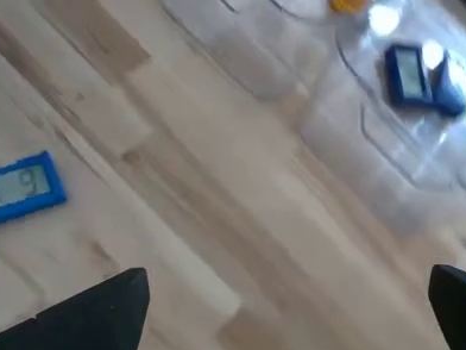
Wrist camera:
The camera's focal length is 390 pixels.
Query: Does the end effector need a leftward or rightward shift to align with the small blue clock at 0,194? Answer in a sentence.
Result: Compared with the jaws, the small blue clock at 0,194 is off to the left.
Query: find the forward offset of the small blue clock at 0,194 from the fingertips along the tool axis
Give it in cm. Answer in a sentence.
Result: Projected onto the approach axis, the distance from the fingertips to the small blue clock at 0,194 comes to 14.4 centimeters.
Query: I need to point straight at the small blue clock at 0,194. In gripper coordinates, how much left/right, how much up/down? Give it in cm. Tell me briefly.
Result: You'd move 18.3 centimeters left and 2.1 centimeters down.
